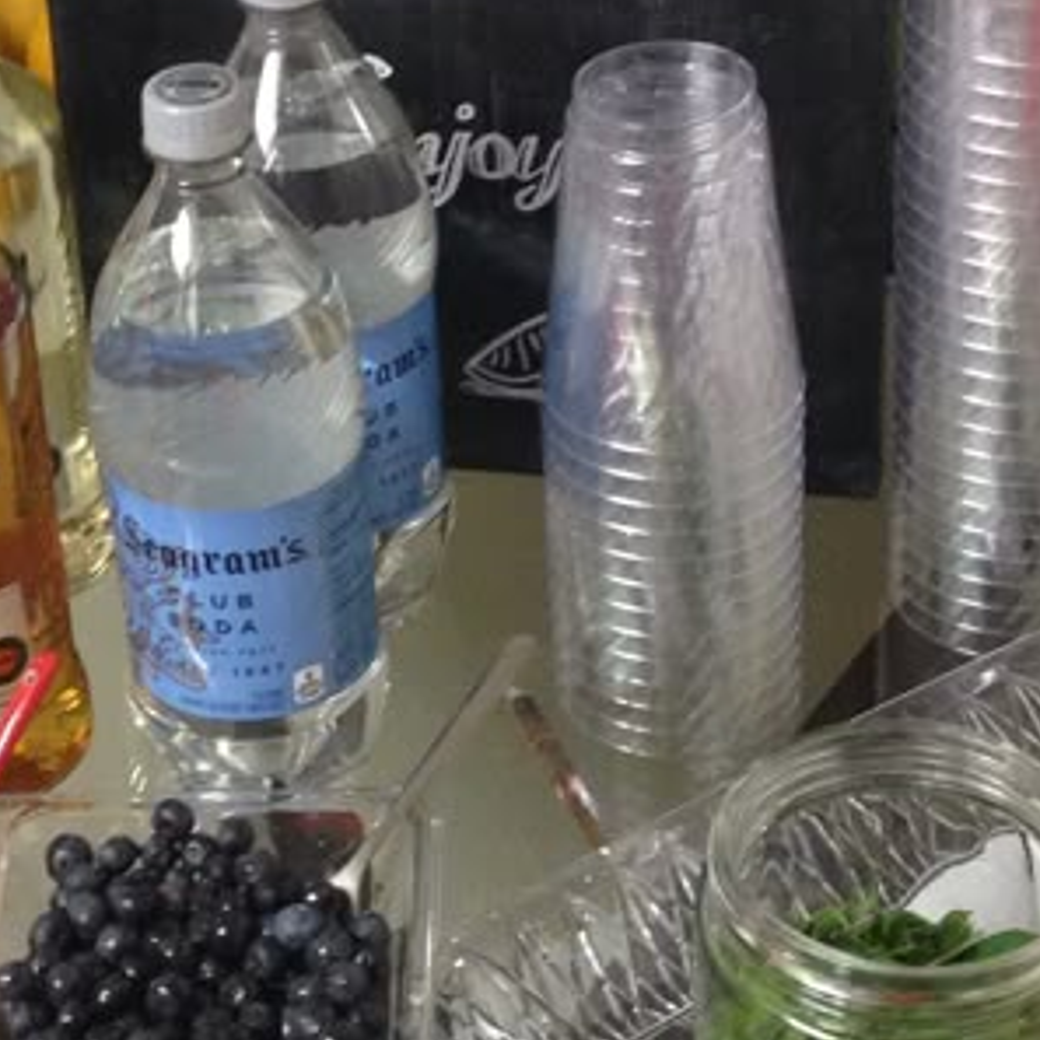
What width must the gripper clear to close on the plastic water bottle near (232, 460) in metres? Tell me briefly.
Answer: 0.08 meters, roughly.
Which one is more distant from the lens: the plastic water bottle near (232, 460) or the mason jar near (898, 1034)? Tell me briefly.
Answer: The plastic water bottle lies farther out.
